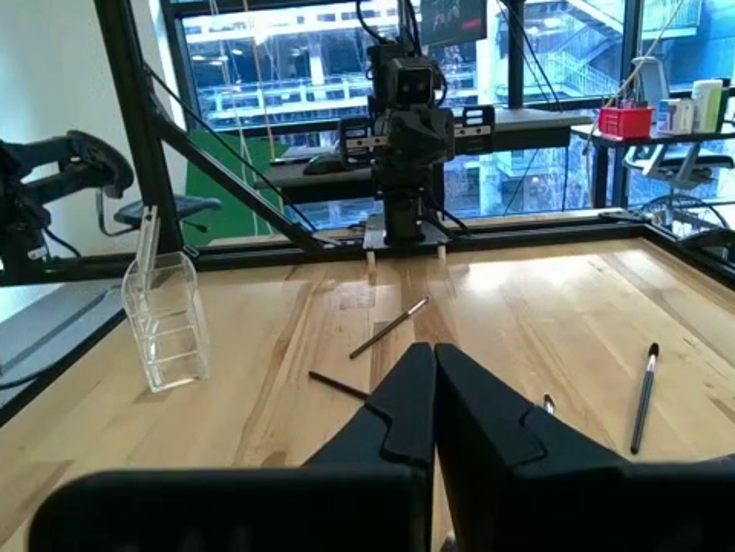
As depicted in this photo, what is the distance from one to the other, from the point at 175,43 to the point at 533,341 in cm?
352.9

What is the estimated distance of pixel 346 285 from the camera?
0.670 meters

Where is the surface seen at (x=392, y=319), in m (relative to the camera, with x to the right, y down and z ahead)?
(0.029, 0.049, 0.558)

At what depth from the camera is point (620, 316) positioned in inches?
19.91

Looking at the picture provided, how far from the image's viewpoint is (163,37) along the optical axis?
3.227 m

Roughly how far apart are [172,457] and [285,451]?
3.36 inches

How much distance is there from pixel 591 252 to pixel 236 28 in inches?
129.83

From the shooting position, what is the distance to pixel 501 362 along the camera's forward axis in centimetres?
44.8

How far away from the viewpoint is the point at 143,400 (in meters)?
0.451

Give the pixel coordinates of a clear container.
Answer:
(170, 315)

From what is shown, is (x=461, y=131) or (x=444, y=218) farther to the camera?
(x=444, y=218)

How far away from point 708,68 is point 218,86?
334.2 centimetres

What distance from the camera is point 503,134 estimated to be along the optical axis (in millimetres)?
1120

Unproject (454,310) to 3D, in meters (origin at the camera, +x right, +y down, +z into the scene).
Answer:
(0.100, 0.040, 0.564)

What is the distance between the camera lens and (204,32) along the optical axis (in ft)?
10.952

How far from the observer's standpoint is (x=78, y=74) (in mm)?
3020

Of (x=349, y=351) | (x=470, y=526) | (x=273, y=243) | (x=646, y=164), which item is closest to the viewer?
(x=470, y=526)

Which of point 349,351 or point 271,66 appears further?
point 271,66
